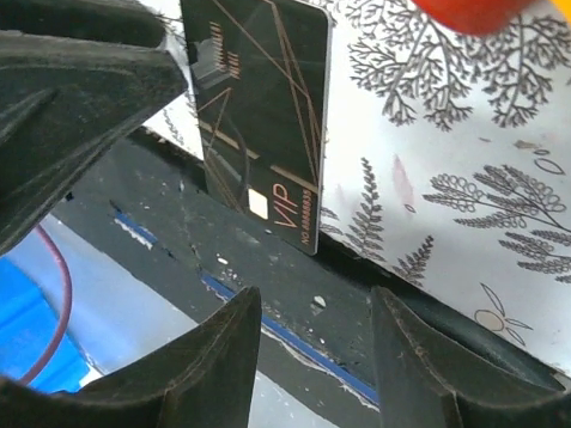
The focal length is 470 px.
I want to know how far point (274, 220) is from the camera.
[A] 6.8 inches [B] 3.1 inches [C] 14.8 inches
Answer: A
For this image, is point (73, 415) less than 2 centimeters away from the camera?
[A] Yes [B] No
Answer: B
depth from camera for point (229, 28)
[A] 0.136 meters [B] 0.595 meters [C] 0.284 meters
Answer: A
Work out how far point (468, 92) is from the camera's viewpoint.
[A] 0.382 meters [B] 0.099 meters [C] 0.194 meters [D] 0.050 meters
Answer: B
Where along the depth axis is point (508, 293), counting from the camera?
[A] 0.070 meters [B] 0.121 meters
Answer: B
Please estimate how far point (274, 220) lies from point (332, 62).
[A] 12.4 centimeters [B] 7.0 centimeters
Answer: B
